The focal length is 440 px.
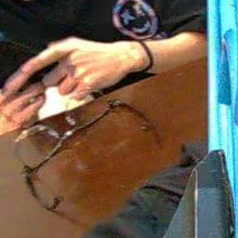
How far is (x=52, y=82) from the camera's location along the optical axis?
1.954 feet

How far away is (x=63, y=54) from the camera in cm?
58.0

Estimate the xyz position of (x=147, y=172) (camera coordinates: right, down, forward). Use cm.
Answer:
(2.6, 4.7, 39.1)

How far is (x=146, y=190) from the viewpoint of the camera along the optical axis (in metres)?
0.337

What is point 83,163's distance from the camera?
0.477 meters

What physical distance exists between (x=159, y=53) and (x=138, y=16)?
14.5cm

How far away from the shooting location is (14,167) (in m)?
0.577

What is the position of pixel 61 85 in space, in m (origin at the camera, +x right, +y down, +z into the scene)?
(-0.073, -0.046, 0.595)

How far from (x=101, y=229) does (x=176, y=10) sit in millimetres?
569

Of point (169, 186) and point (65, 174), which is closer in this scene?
point (169, 186)

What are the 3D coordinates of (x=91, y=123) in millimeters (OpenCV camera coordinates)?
(-31, 5, 542)

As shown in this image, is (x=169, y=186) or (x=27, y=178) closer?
(x=169, y=186)

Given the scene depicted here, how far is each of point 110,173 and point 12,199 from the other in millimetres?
140

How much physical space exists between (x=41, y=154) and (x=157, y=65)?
0.243m

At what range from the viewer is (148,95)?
51.1 cm

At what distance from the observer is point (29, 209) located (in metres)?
0.472

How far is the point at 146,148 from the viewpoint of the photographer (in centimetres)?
42.5

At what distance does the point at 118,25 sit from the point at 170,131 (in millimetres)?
448

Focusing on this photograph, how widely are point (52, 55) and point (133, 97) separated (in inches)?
4.69

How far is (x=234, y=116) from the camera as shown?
0.069 m
